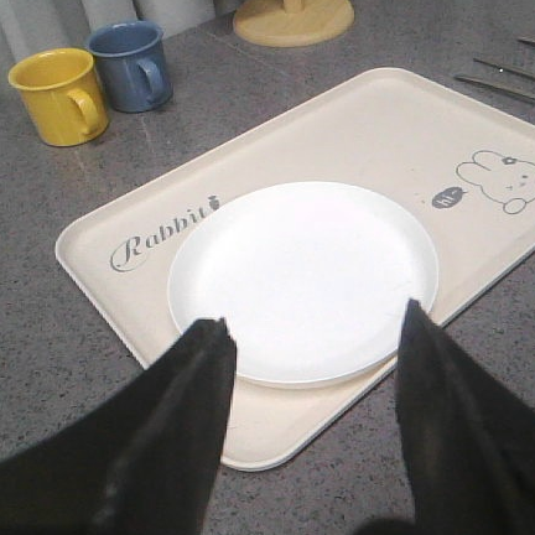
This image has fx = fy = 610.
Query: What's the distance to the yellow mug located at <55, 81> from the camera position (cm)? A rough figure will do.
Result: 58 centimetres.
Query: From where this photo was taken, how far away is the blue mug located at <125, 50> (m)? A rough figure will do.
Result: 0.62 metres.
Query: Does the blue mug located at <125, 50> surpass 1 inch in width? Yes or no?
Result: Yes.
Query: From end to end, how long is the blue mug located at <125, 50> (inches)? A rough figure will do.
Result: 4 inches.
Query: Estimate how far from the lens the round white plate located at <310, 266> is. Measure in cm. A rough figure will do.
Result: 43 centimetres.
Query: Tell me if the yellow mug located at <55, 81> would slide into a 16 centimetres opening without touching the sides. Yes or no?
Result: Yes.
